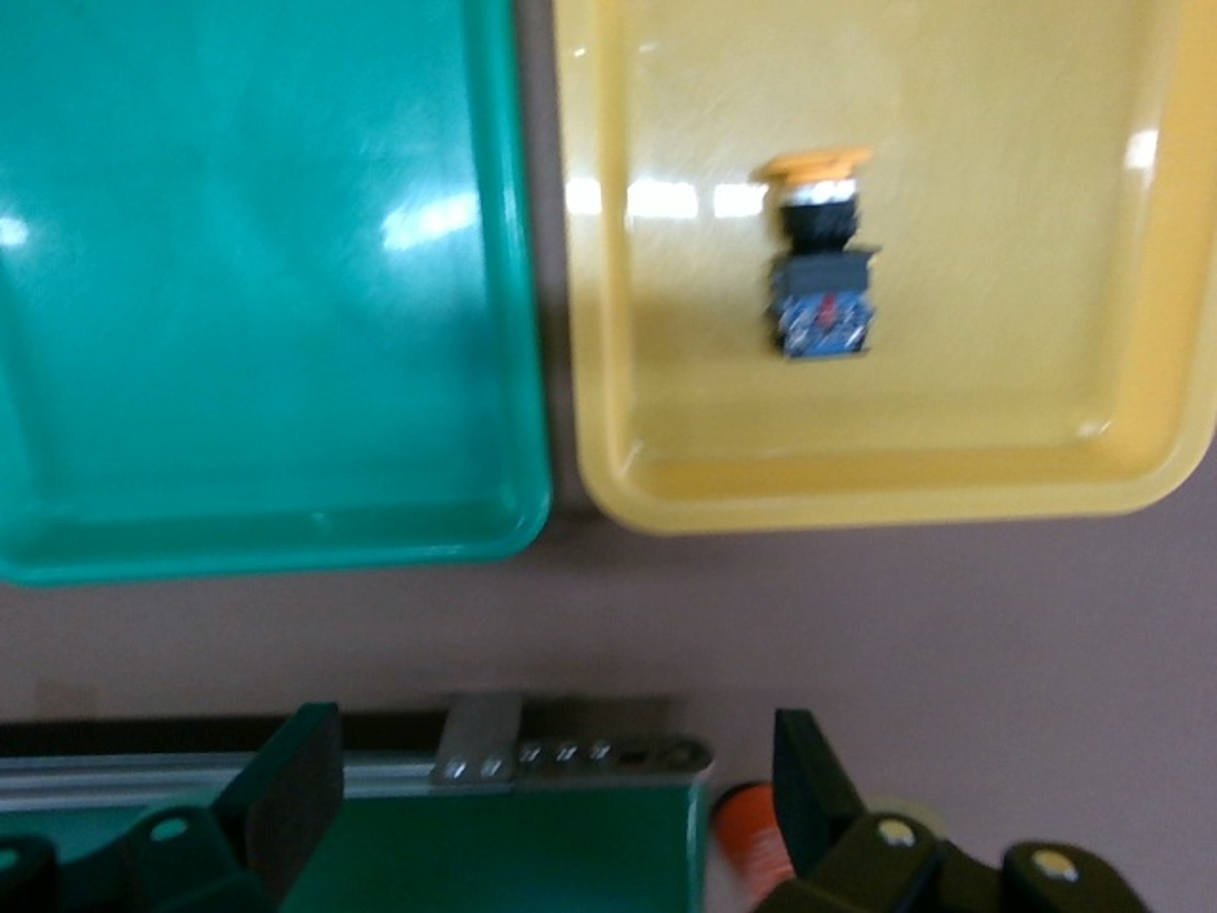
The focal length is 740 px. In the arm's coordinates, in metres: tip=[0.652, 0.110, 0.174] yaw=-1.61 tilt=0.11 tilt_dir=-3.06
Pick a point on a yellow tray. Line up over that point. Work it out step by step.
Yellow tray: at (1037, 371)
Spot straight below the gripper: (579, 505)
Gap right in the picture ~ 0.204 m
Gap up in the picture ~ 0.058 m
Picture right, in the arm's axes = (cos(yaw), sin(yaw)) = (cos(-1.61), sin(-1.61)) = (-0.039, -0.999)
Picture up, in the arm's axes = (-sin(yaw), cos(yaw)) = (0.999, -0.039)
Move = gap right * picture right + gap up * picture up = 0.204 * (-0.039, -0.999) + 0.058 * (0.999, -0.039) = (0.050, -0.206) m
Goal = tip + move = (0.652, 0.110) + (0.050, -0.206) = (0.702, -0.096) m
Length of the move = sqrt(0.050**2 + (-0.206)**2) = 0.212 m
Lined up before the move (within 0.02 m)? 0.212 >= 0.02, so no
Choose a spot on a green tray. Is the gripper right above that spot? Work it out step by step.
Green tray: at (269, 322)
Spot straight below the gripper: (579, 505)
Gap right in the picture ~ -0.129 m
Gap up in the picture ~ 0.084 m
Picture right, in the arm's axes = (cos(yaw), sin(yaw)) = (cos(-1.61), sin(-1.61)) = (-0.039, -0.999)
Picture up, in the arm's axes = (-sin(yaw), cos(yaw)) = (0.999, -0.039)
Move = gap right * picture right + gap up * picture up = -0.129 * (-0.039, -0.999) + 0.084 * (0.999, -0.039) = (0.089, 0.126) m
Goal = tip + move = (0.652, 0.110) + (0.089, 0.126) = (0.741, 0.236) m
Length of the move = sqrt(0.089**2 + 0.126**2) = 0.154 m
Lined up (within 0.02 m)? 0.154 >= 0.02, so no
